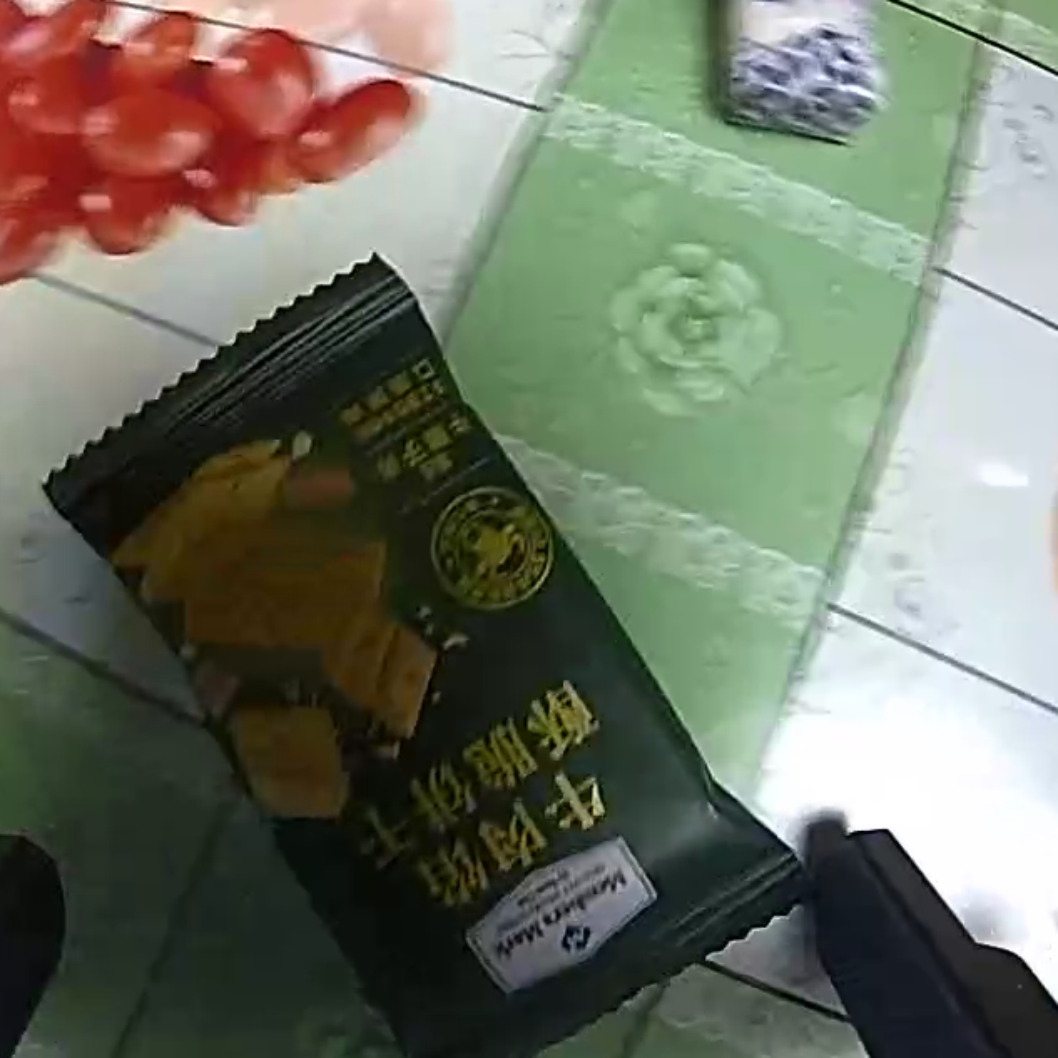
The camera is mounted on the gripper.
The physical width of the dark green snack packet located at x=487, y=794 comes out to 4.6 centimetres.
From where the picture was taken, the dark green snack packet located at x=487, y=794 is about 11.4 centimetres away.
